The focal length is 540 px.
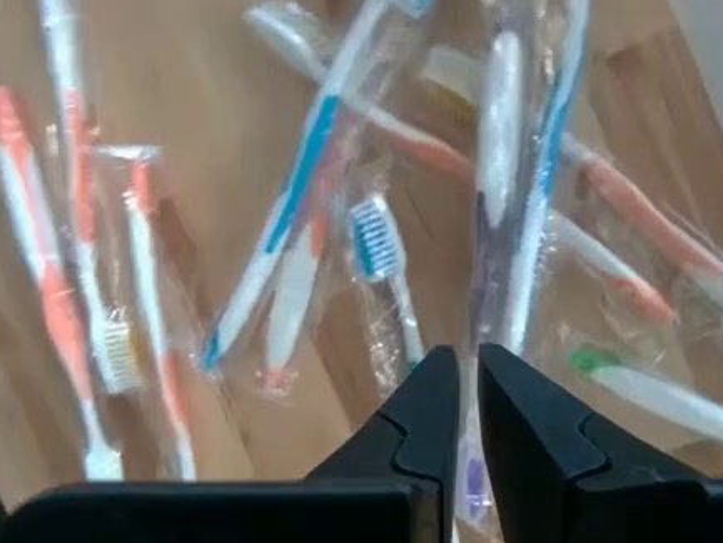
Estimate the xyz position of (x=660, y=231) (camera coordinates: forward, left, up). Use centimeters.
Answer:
(17.2, -10.1, 1.4)

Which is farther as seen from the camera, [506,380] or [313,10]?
[313,10]

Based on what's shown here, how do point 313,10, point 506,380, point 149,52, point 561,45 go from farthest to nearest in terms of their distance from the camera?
1. point 149,52
2. point 313,10
3. point 561,45
4. point 506,380

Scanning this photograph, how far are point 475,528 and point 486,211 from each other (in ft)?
0.412

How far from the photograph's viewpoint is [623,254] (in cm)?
17.6

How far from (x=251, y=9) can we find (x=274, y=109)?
3.6 cm

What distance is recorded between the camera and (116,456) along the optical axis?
24.3 cm

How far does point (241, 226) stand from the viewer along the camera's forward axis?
0.216 meters

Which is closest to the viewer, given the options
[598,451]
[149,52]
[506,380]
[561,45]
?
[598,451]

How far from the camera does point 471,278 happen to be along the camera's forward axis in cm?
19.0

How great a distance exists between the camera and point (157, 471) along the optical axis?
0.243 meters

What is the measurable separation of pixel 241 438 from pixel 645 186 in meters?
0.186

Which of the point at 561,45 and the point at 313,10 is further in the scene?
the point at 313,10

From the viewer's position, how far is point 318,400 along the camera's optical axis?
0.728ft

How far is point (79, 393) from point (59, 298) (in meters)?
0.040

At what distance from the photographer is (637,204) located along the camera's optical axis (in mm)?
174

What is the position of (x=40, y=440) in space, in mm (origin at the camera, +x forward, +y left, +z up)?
(264, 145, -77)

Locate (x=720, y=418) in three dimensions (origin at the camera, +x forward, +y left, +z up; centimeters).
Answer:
(17.3, -12.4, -5.1)

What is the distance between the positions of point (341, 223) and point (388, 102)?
0.044 metres

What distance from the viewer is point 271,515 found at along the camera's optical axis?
35mm

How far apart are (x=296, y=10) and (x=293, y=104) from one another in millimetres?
32

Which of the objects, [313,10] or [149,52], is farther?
[149,52]

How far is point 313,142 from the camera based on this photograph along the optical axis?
18.8 cm
